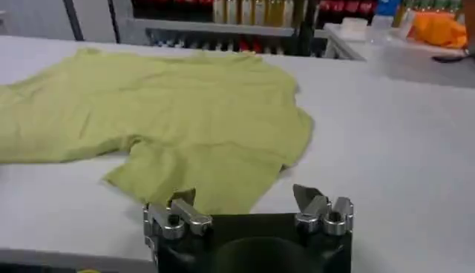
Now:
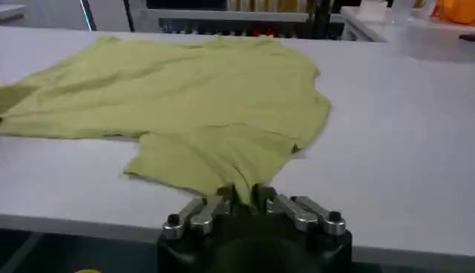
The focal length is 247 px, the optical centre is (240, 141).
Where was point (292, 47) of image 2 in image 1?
[273, 63]
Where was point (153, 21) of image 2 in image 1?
[139, 30]
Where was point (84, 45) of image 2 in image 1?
[63, 56]
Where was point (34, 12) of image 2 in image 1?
[15, 17]
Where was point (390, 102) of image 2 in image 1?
[365, 122]
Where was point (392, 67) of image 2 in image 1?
[369, 87]
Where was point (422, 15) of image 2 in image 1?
[400, 36]
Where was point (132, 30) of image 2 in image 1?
[117, 39]
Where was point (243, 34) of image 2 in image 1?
[230, 47]
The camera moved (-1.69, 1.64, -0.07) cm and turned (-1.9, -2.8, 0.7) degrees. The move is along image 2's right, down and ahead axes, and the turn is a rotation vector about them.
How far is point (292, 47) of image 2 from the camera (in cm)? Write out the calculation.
In image 1: (273, 63)
Lens distortion: small
With the camera's turn undone = (273, 63) rotated by (1.9, 2.8, -0.7) degrees = (285, 53)
Shift in x = 285 - 292 = -7 px, too small to triangulate
Depth: about 61.1 cm
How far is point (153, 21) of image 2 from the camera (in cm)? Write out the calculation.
In image 1: (139, 30)
Lens distortion: small
With the camera's turn undone = (139, 30) rotated by (1.9, 2.8, -0.7) degrees = (150, 23)
Shift in x = 150 - 153 = -3 px, too small to triangulate
Depth: about 159.4 cm
